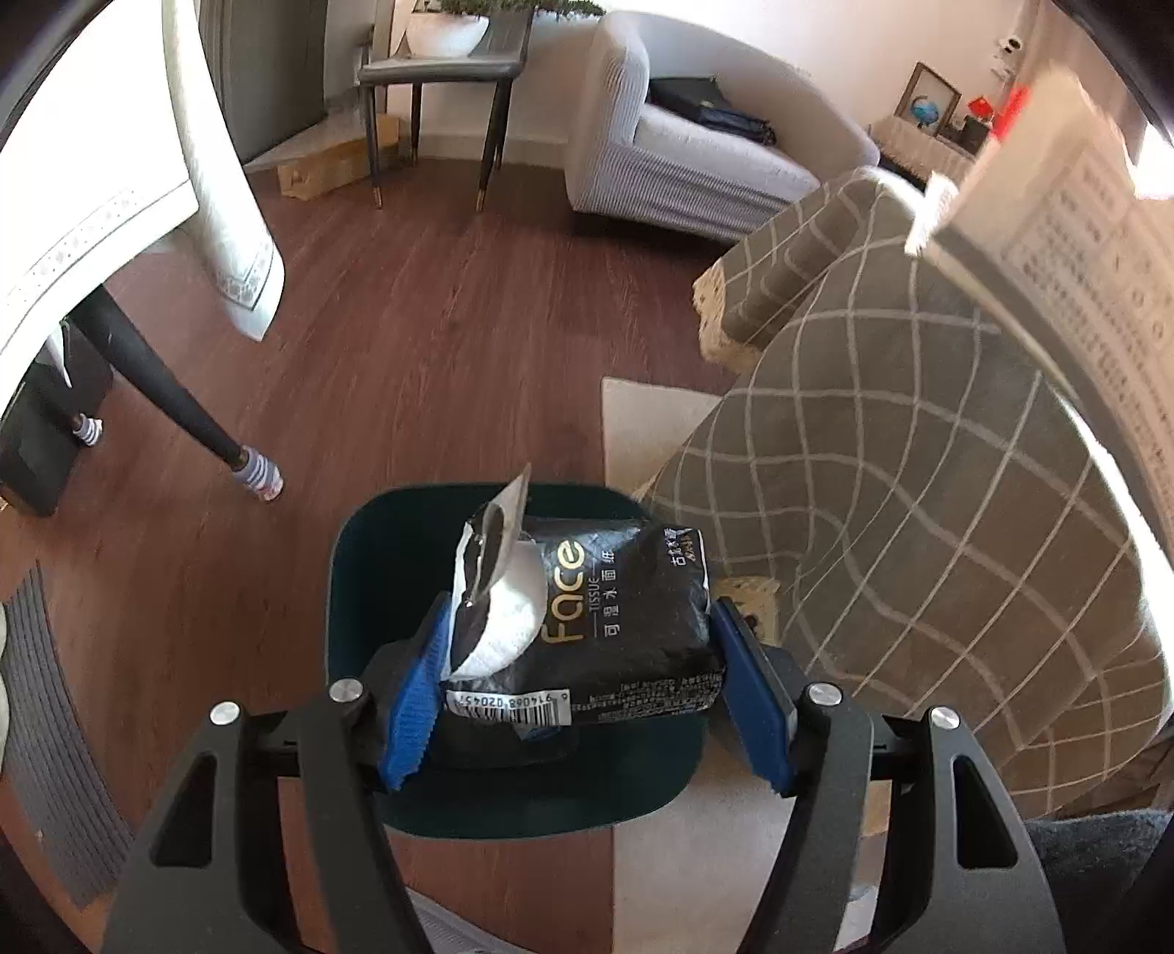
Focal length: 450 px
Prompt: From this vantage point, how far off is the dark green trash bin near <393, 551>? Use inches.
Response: 12.6

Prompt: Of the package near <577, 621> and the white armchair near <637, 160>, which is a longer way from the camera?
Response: white armchair

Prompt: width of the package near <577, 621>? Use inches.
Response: 2.5

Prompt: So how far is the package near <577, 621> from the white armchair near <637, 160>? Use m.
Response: 1.007

